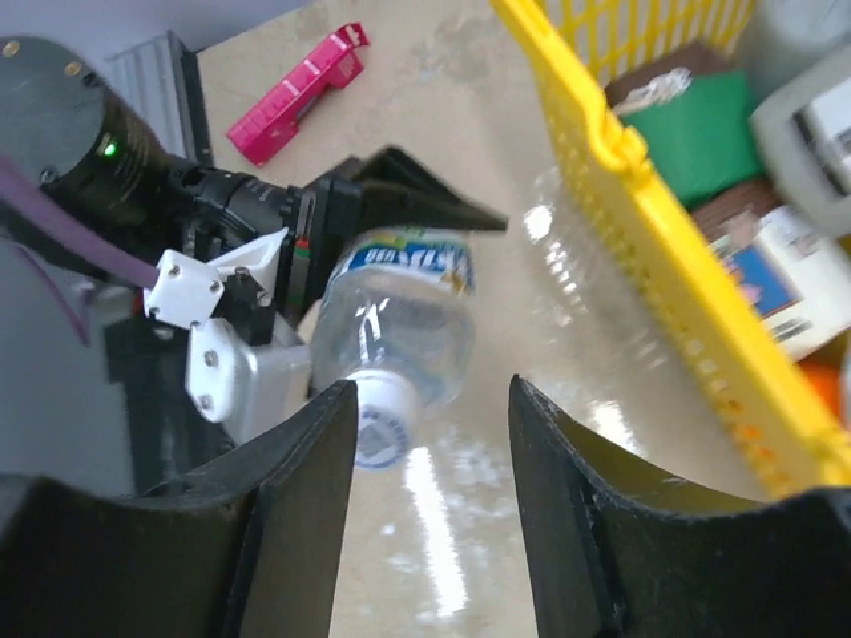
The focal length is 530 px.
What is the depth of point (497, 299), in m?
0.48
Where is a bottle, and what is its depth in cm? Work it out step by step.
Pixel: (394, 332)
Endpoints: (311, 348), (471, 348)
Span in pixels = 471 - 311 = 160 px
Actual span: about 6.2 cm
Depth = focal length * actual span / span in pixels = 530 * 6.2 / 160 = 20.5 cm
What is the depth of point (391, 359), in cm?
18.4
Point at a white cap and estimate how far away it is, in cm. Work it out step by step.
Pixel: (388, 398)
Endpoints: (383, 370), (392, 466)
Span in pixels = sqrt((392 - 383)^2 + (466 - 370)^2) = 96 px
Actual span: about 3.1 cm
Depth = focal length * actual span / span in pixels = 530 * 3.1 / 96 = 17.1 cm
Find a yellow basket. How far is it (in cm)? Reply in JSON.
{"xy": [686, 269], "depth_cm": 21.9}
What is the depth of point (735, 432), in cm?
36.8
